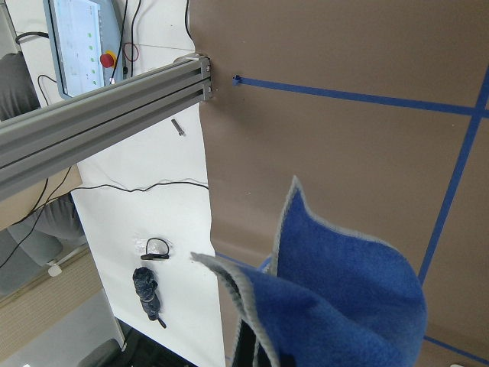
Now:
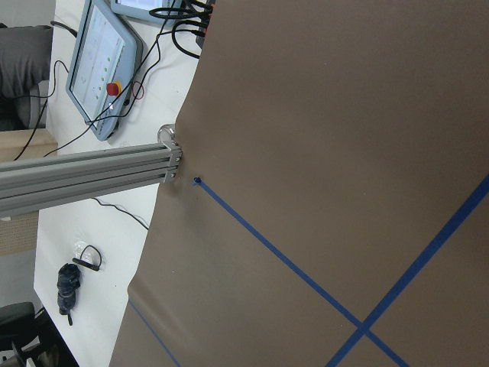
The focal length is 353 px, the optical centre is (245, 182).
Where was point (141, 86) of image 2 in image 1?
[133, 44]
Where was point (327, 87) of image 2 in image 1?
out of view
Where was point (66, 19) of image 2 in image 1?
[30, 27]
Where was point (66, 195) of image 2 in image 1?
[124, 126]
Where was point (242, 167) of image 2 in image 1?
[279, 31]
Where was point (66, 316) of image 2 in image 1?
[157, 321]
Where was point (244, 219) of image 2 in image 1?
[303, 85]
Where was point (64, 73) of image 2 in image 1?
[52, 84]
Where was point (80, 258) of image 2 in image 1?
[146, 253]
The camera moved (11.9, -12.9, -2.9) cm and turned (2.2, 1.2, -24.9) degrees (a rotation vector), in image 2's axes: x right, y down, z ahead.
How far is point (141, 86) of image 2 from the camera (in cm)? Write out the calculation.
In image 1: (133, 44)
Lens distortion: small
Without the rotation = (133, 44) rotated by (-2.2, -1.2, 24.9) degrees = (192, 23)
Disparity in y = 23 - 86 = -63 px
Pixels from centre = 23 - 182 = -159 px
Depth = (focal length · move down - pixels from centre · move ahead) / disparity = (353 · (-12.9) - (-159) · (-2.9)) / (-63) = (-4553.7 - 461.1) / (-63) = -5014.8 / (-63) = 79.6 cm
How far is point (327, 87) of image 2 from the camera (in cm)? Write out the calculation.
In image 1: out of view, so can't triangulate
Depth by eye ≈ 40.9 cm
